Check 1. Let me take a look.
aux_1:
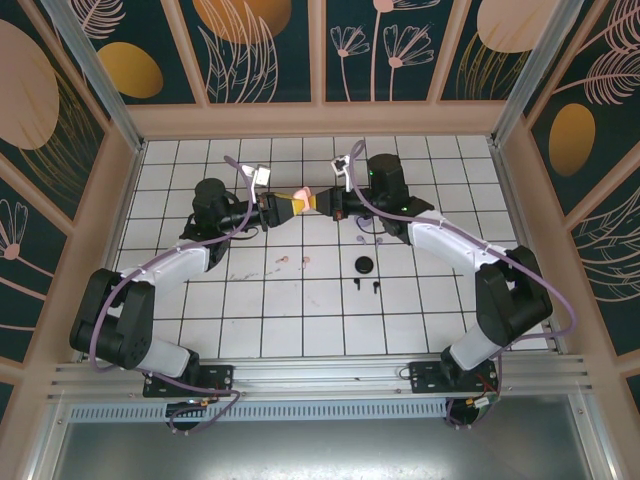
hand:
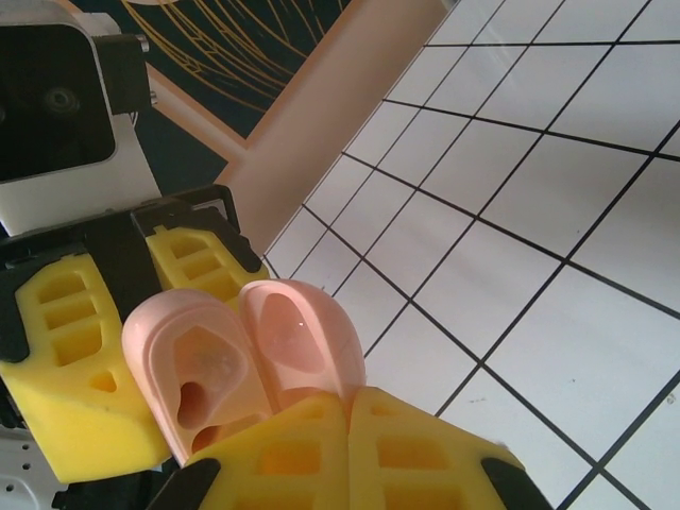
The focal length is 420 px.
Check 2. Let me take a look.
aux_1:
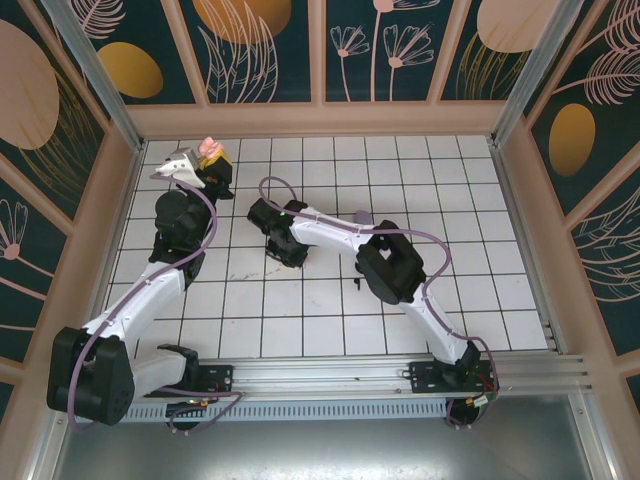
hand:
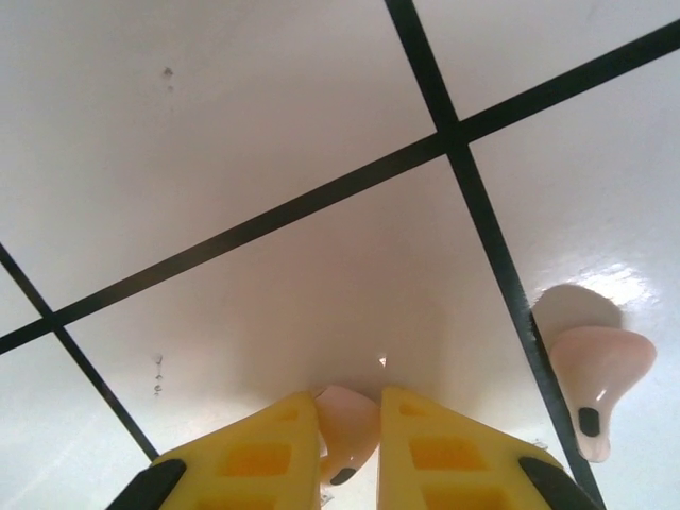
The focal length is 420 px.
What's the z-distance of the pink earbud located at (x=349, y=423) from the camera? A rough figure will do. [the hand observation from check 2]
9 cm

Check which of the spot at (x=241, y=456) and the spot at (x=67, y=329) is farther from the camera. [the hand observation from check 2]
The spot at (x=67, y=329)

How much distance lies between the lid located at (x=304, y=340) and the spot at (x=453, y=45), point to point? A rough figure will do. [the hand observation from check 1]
60 cm

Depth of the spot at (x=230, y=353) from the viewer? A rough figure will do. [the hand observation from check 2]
10 cm

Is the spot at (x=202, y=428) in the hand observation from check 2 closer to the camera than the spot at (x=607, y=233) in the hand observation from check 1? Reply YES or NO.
YES

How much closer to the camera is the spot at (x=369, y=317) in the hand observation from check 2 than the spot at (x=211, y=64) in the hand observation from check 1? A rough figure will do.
50 cm

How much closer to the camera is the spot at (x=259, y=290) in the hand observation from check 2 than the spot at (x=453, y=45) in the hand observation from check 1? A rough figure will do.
48 cm

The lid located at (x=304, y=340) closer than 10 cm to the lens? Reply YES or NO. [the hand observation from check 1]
YES

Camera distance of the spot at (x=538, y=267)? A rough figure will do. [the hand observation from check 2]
8 cm

